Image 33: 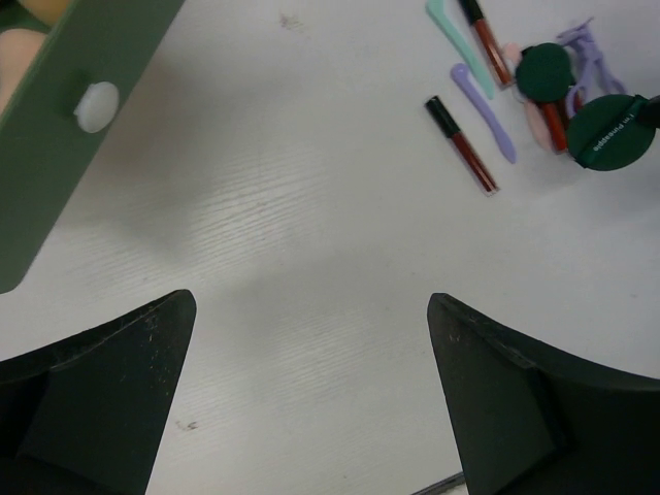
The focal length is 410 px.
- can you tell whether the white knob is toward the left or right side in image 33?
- Left
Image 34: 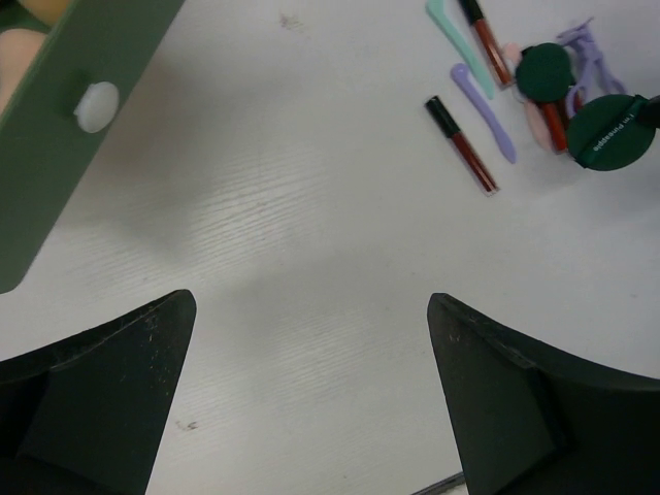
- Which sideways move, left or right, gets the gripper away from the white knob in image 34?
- Right
